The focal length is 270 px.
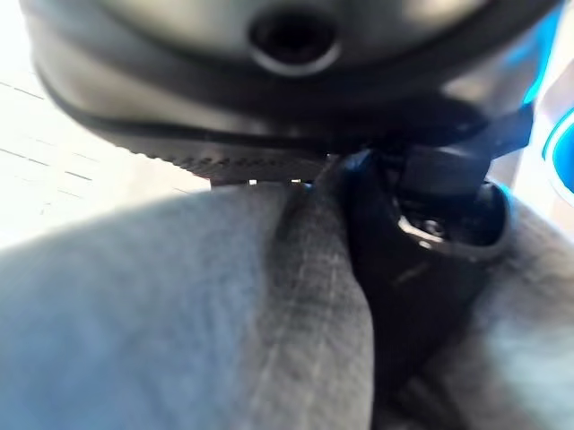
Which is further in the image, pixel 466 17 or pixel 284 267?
pixel 284 267

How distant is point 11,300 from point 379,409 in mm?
85

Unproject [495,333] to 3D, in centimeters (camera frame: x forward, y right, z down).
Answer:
(6.4, 4.6, 2.6)

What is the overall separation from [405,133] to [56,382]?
0.076 m

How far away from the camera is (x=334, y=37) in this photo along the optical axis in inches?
1.83

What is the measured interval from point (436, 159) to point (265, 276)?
0.048 m

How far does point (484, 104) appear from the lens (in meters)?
0.056

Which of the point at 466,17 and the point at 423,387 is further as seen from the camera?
the point at 423,387

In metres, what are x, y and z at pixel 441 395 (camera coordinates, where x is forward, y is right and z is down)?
(0.069, 0.036, 0.043)

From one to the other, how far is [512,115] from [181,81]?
0.071 meters

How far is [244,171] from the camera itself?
7.4 centimetres

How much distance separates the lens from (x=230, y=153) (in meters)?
0.066

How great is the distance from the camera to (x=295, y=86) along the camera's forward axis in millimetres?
53

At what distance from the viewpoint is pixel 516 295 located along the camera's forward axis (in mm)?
64

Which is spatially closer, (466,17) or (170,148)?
(466,17)

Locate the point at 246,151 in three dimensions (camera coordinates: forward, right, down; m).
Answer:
(0.065, -0.013, -0.018)

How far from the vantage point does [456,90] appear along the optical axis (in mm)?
53

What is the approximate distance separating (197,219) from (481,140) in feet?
0.219

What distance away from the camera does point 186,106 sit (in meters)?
0.056

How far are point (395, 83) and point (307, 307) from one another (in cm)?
5.0

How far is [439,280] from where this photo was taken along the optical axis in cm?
6.4
